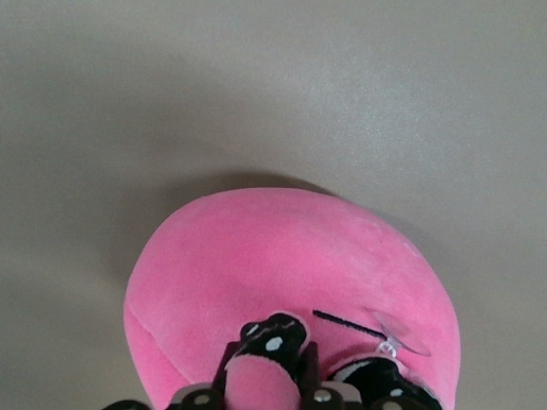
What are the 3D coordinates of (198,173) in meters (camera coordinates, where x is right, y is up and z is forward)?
(-0.047, 0.020, 0.264)

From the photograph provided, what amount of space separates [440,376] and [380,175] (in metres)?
0.124

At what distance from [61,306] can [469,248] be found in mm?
283

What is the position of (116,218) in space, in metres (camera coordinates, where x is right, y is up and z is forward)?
(-0.101, -0.009, 0.270)

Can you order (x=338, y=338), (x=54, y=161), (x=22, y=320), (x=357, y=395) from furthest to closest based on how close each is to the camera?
(x=22, y=320)
(x=54, y=161)
(x=338, y=338)
(x=357, y=395)

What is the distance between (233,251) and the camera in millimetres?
219

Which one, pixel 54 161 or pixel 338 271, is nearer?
pixel 338 271

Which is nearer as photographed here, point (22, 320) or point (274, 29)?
point (274, 29)

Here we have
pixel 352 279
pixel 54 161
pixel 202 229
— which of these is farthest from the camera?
pixel 54 161

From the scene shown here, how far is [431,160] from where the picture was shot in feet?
0.858

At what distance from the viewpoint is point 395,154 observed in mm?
261

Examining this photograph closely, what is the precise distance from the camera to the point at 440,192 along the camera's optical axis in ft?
0.875

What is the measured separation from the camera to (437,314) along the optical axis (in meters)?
0.235

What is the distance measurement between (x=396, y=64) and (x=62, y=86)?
0.658ft

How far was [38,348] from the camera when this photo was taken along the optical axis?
0.292m

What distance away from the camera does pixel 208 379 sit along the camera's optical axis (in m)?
0.189

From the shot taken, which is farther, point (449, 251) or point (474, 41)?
point (449, 251)

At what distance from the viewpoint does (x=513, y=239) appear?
0.275 m

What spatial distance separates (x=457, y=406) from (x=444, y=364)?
116 mm

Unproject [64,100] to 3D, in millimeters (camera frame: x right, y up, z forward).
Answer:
(-124, 62, 253)

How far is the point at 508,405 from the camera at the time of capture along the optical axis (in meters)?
0.307

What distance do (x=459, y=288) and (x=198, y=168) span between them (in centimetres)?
19.9

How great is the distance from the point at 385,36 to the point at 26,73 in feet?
0.698
